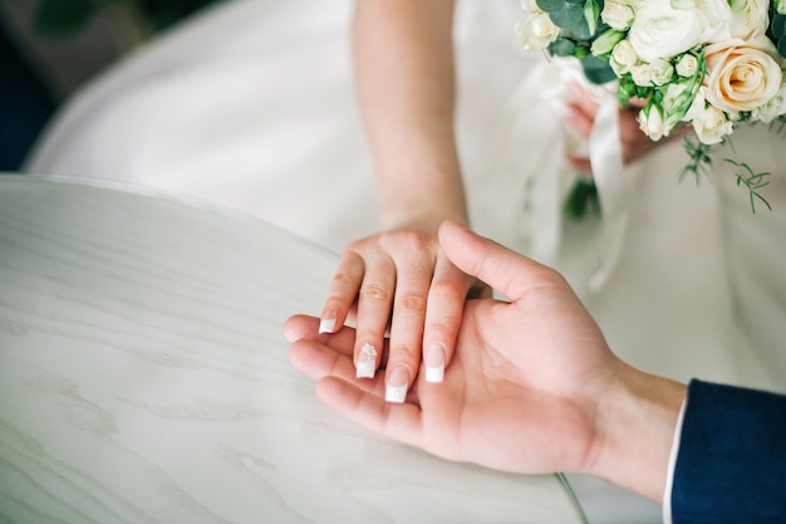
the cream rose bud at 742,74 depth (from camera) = 60.1 cm
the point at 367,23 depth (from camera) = 89.7 cm
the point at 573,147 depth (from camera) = 90.1 cm
